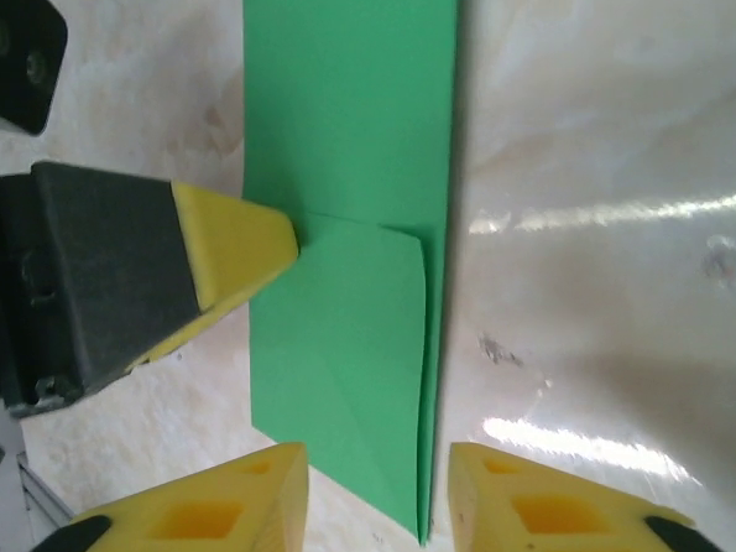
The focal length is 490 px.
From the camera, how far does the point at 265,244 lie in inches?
5.67

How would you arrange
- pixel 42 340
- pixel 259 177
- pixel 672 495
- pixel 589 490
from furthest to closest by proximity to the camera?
pixel 259 177 > pixel 42 340 > pixel 672 495 > pixel 589 490

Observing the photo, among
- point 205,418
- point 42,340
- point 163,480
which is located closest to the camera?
point 42,340

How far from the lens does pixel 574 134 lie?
102 mm

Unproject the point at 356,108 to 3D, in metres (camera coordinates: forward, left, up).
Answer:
(0.141, 0.003, 0.048)

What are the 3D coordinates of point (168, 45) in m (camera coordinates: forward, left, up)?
(0.208, 0.085, 0.098)

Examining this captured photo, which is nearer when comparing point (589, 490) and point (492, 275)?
point (589, 490)

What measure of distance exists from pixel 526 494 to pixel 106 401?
0.33 m

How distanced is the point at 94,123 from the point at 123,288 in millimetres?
205

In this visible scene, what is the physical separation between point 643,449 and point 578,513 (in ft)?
0.14

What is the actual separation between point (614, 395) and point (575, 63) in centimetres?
7.0

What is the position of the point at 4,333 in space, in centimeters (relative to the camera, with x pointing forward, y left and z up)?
(11.8, 8.8, -1.4)

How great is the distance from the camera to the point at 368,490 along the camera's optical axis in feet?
0.52

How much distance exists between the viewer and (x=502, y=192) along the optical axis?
11.4 centimetres

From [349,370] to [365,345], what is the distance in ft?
0.04

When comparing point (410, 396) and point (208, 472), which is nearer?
point (208, 472)

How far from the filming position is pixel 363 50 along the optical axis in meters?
0.14

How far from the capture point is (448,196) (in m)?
0.12

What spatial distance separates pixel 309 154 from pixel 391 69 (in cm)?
3.9

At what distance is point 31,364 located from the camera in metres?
0.12

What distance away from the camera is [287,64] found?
158 mm

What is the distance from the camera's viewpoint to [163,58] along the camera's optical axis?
213 millimetres
